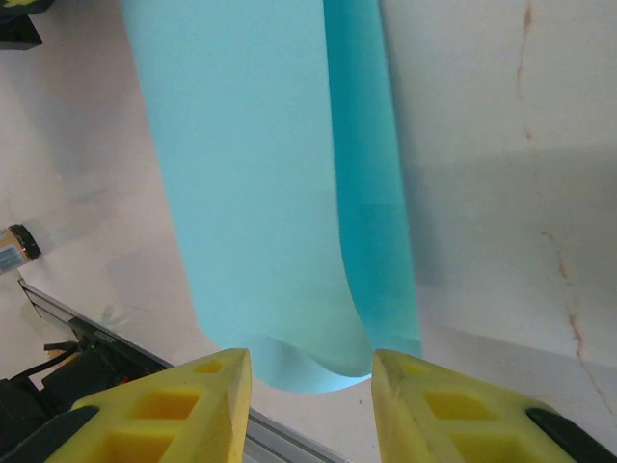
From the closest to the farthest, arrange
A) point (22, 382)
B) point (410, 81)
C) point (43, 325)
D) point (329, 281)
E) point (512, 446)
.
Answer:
point (512, 446) → point (410, 81) → point (329, 281) → point (22, 382) → point (43, 325)

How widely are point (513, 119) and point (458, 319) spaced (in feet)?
0.205

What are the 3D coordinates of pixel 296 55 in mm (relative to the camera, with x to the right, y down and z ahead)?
(-3, -51, 108)

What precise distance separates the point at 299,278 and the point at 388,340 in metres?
0.040

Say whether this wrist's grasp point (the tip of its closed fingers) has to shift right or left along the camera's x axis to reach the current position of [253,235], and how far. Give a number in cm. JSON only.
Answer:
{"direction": "left", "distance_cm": 2.3}

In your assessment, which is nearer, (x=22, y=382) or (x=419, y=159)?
(x=419, y=159)

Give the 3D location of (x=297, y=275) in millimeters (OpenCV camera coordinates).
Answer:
(-4, 17, 148)

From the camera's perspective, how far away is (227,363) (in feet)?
0.267

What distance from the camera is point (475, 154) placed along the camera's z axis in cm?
9.2

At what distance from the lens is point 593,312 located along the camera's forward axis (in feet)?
0.301

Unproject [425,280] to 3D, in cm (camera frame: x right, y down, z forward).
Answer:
(3.7, 1.5, 11.8)

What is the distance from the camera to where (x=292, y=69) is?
0.365 feet

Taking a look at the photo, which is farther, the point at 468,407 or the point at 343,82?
the point at 343,82

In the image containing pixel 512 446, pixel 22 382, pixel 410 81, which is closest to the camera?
pixel 512 446

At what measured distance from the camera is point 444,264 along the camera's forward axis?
0.365ft

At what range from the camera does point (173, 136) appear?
16.2 cm

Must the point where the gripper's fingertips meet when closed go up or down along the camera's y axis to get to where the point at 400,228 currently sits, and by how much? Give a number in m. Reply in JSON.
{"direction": "up", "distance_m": 0.035}

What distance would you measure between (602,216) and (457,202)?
0.101 feet

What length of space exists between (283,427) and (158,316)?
0.122m

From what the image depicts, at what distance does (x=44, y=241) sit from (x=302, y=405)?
0.336m

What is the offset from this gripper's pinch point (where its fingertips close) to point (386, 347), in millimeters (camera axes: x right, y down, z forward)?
(27, 8, 43)

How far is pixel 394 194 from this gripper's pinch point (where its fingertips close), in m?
0.053

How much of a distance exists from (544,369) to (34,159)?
35.0cm

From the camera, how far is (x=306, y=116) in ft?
0.379

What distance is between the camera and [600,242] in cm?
8.4

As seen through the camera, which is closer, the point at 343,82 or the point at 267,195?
the point at 343,82

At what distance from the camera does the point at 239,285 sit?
0.178 metres
